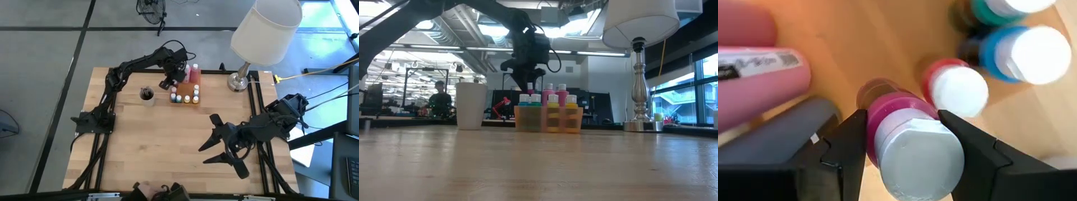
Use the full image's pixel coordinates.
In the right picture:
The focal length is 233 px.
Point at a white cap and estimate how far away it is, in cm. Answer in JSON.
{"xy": [915, 145], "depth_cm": 7.3}
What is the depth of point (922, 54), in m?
0.211
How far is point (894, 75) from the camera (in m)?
0.216
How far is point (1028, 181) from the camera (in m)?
0.048
